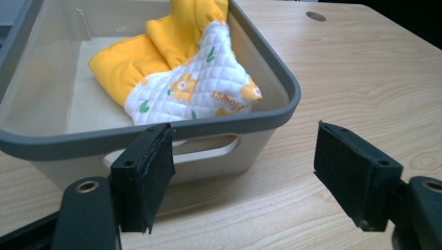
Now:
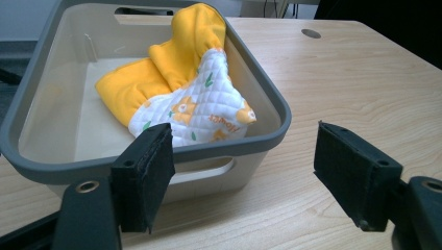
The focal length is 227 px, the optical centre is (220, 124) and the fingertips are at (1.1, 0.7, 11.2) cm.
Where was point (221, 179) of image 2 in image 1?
[224, 160]
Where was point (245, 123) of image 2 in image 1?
[250, 101]
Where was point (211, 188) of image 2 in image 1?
[212, 170]
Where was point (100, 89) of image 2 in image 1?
[93, 67]
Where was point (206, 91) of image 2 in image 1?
[207, 66]
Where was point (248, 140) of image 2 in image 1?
[255, 115]
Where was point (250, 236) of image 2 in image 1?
[254, 222]
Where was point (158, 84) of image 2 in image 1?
[156, 62]
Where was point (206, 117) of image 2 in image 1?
[208, 94]
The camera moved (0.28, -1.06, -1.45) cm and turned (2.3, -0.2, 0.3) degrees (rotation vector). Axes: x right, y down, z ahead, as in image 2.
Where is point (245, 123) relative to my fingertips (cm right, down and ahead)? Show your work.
In image 1: (250, 101)
Lens distortion: small
Without the rotation = (250, 101) rotated by (-2.3, 0.2, -0.3) degrees = (251, 110)
Disparity in y = 110 - 123 = -13 px
Pixels from centre = 110 - 124 = -14 px
Depth = (focal length * move down - pixels from centre * move ahead) / disparity = (227 * (-1.06) - (-14) * (-1.45)) / (-13) = (-240.62 - 20.3) / (-13) = -260.92 / (-13) = 20.1 cm
Right of the camera = (x - centre x) * depth / focal length = (245 - 220) * 20.1 / 227 = 2.2 cm
Down from the camera = (y - centre y) * depth / focal length = (123 - 124) * 20.1 / 227 = -0.1 cm
From the fingertips = (right, down, depth) - fingertips = (2.2, -0.1, 20.1) - (1.1, 0.7, 11.2) = (1.1, -0.8, 8.9) cm
Between the fingers? no
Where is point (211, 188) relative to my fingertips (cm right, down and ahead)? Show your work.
In image 1: (212, 170)
Lens distortion: small
Without the rotation = (212, 170) rotated by (-2.3, 0.2, -0.3) degrees = (213, 180)
Disparity in y = 180 - 188 = -8 px, too small to triangulate
Depth: about 19.8 cm
Right of the camera = (x - centre x) * depth / focal length = (211 - 220) * 19.8 / 227 = -0.8 cm
Down from the camera = (y - centre y) * depth / focal length = (188 - 124) * 19.8 / 227 = 5.6 cm
From the fingertips = (right, down, depth) - fingertips = (-0.8, 5.6, 19.8) - (1.1, 0.7, 11.2) = (-1.9, 4.9, 8.6) cm
Between the fingers? no
